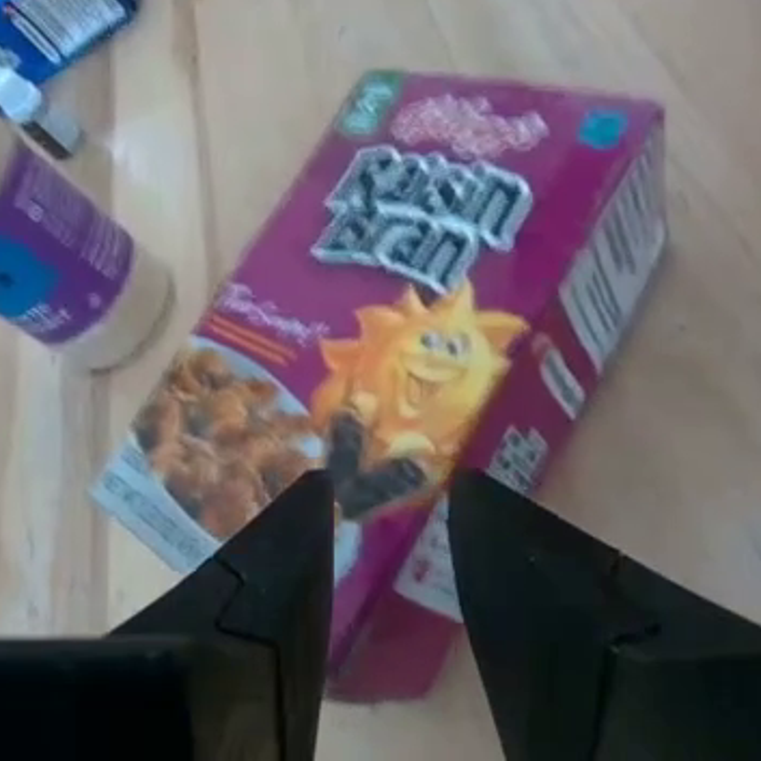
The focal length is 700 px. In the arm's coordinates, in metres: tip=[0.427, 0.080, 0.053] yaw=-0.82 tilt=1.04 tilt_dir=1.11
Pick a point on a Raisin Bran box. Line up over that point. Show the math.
Raisin Bran box: pixel (391, 358)
Where the gripper would land: (404, 508)
Error right in the picture ~ 0.000 m
Error up in the picture ~ 0.028 m
Picture right, in the arm's axes = (cos(yaw), sin(yaw)) = (cos(-0.82), sin(-0.82)) = (0.682, -0.731)
Picture up, in the arm's axes = (-sin(yaw), cos(yaw)) = (0.731, 0.682)
Move = error right * picture right + error up * picture up = 0.000 * (0.682, -0.731) + 0.028 * (0.731, 0.682) = (0.020, 0.019) m
Target = tip + move = (0.427, 0.080) + (0.020, 0.019) = (0.447, 0.099) m
Distance to move = sqrt(0.020**2 + 0.019**2) = 0.028 m
Lined up already (within 0.02 m)? 0.028 >= 0.02, so no
